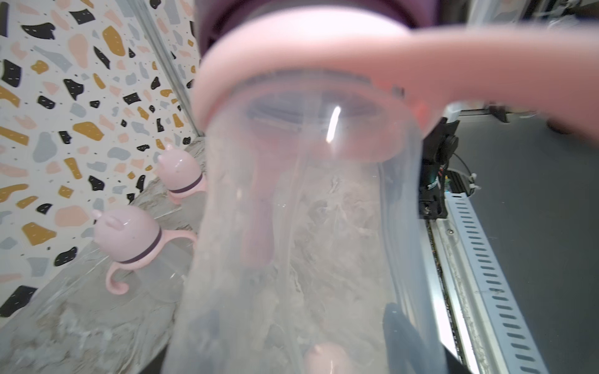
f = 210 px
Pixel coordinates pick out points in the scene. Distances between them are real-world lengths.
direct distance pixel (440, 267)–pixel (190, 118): 0.919 meters
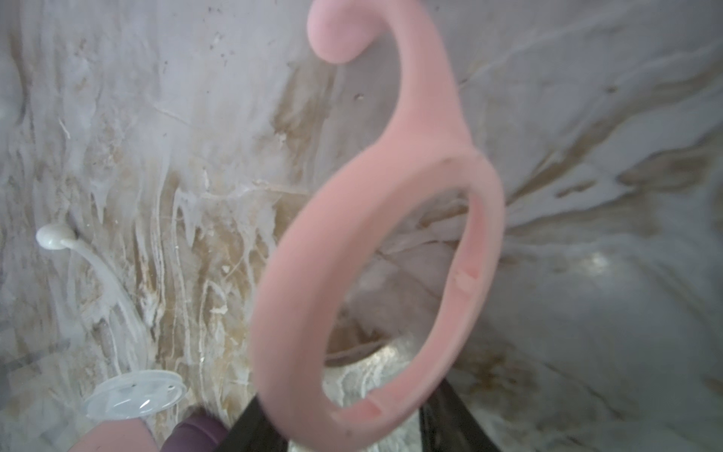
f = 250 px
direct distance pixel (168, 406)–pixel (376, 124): 0.208 meters
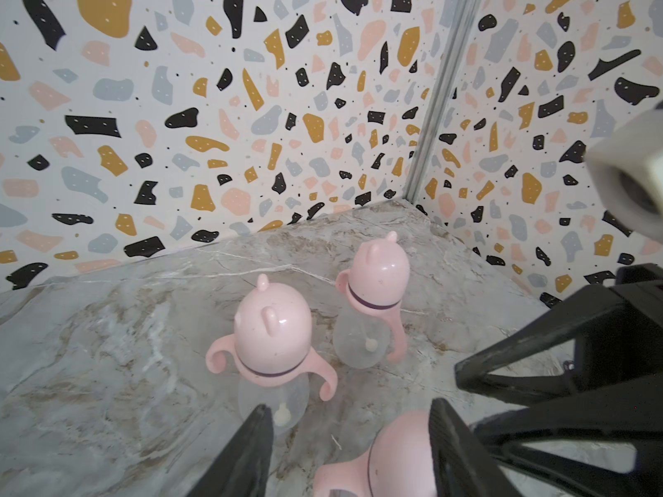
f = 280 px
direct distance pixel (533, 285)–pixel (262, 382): 0.648 meters
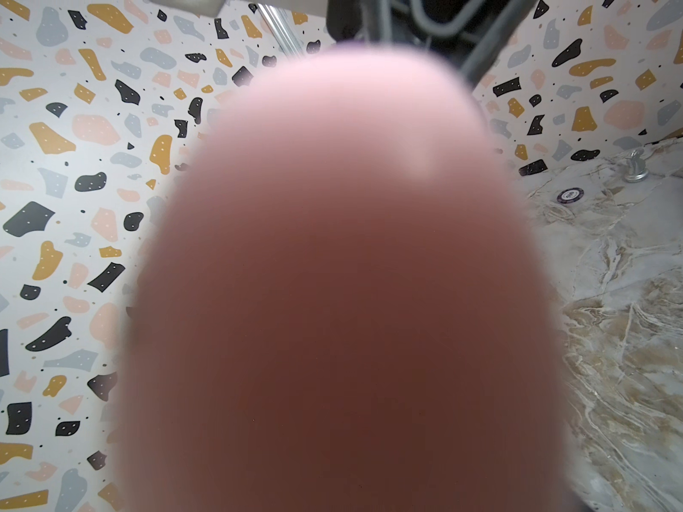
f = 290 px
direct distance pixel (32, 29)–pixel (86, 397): 0.562 meters
